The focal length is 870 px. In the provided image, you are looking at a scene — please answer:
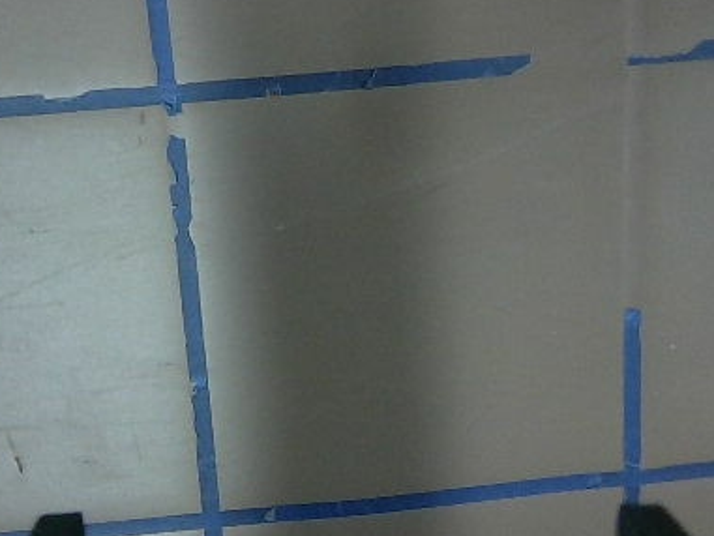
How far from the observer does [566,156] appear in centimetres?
46.4

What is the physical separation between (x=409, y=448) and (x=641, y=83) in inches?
9.17

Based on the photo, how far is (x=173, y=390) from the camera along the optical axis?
471 mm

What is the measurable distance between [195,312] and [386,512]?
6.34 inches

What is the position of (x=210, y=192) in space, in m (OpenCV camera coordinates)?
(-0.076, -0.039, 0.444)

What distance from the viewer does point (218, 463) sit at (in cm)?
48.6

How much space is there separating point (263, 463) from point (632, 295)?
0.22 m

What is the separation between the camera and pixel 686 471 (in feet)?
1.72

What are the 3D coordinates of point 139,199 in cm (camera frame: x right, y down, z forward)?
(-11.2, -3.5, 44.0)

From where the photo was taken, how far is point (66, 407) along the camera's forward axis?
0.47 meters

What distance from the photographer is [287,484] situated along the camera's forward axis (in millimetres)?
494

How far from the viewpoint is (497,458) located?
50.6 centimetres

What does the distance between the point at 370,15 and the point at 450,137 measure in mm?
75

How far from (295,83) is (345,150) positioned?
0.04 m

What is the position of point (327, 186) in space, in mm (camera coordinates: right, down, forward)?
(-16, -43, 451)

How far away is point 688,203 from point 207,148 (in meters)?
0.26

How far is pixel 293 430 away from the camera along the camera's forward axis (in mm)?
486

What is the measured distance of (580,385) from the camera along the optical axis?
50.1cm
